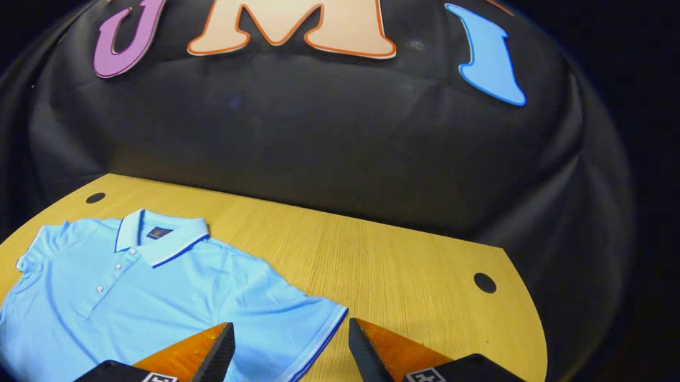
Between the point at 237,96 and the point at 433,153, what's the distance?
A: 36.5 cm
B: 69.7 cm
A
Between the point at 295,302 and the point at 412,83, what's the distance?
A: 4.1 cm
B: 41.6 cm
C: 19.2 cm
D: 8.9 cm
B
Between the point at 469,249 and the point at 137,295, what's the distance?
A: 58.6 cm
B: 14.2 cm
C: 22.7 cm
D: 36.5 cm
A
Given the point at 412,83 and the point at 295,302, return the one closer to the camera.
A: the point at 295,302
B: the point at 412,83
A
